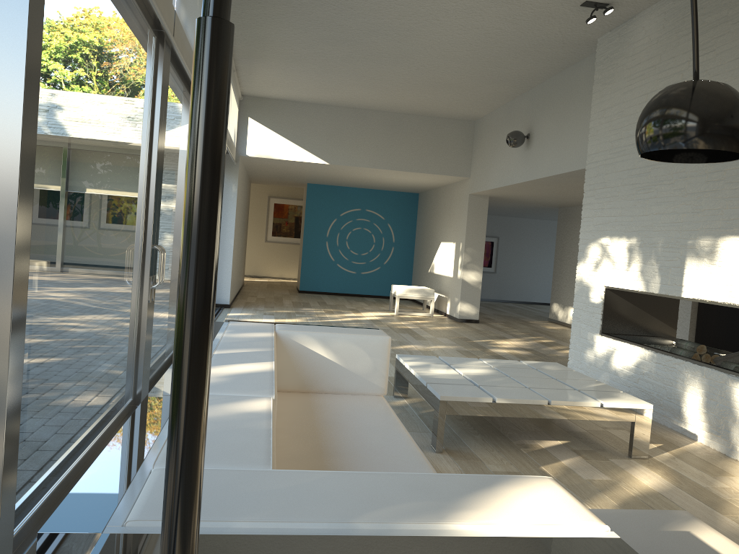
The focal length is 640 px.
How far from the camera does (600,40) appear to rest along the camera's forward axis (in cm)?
562

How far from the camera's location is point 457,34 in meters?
5.87

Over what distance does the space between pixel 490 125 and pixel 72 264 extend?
7.50 meters

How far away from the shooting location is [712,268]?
13.1 ft

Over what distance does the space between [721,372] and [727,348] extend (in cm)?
418

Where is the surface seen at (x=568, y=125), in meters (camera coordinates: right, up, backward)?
(2.02, 1.45, -6.50)

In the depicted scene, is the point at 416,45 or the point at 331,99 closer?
the point at 416,45

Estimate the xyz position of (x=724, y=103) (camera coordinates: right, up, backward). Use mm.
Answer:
(872, 406, -1573)

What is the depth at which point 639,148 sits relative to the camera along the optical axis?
172 centimetres

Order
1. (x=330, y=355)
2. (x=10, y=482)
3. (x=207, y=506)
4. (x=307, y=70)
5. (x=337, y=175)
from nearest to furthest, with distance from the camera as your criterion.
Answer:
(x=207, y=506) < (x=10, y=482) < (x=330, y=355) < (x=307, y=70) < (x=337, y=175)

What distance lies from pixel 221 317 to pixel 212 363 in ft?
20.8

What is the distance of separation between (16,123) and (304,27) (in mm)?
4808

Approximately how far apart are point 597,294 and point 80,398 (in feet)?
13.8

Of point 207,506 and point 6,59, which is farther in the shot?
point 6,59

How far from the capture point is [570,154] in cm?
641

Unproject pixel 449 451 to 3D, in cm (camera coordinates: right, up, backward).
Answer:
(43, -98, -343)

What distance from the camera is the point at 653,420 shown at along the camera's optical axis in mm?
4470

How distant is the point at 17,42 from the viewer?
159 centimetres

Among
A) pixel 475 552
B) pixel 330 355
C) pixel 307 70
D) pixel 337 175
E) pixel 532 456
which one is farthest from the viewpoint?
pixel 337 175

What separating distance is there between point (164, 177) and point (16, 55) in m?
2.33

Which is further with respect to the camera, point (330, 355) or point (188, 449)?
point (330, 355)

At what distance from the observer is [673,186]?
4.43 m

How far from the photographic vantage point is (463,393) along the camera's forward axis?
136 inches
